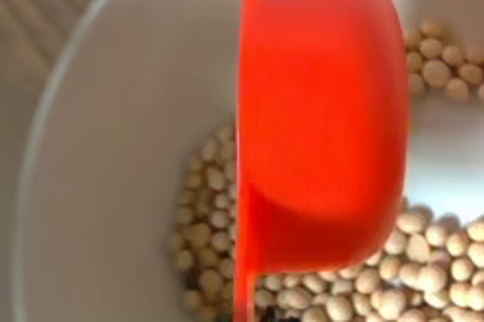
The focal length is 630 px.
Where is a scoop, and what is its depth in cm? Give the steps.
Location: (323, 70)
Endpoints: (237, 161), (402, 163)
Size in pixels = √((402 - 237)² + (163 - 161)²) = 165 px
Physical size ≈ 2.6 cm
Distance from the camera = focal length × physical size / size in pixels = 630 × 2.6 / 165 = 9.9 cm
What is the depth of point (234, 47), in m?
0.191
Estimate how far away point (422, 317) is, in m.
0.162
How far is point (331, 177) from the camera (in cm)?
9.4
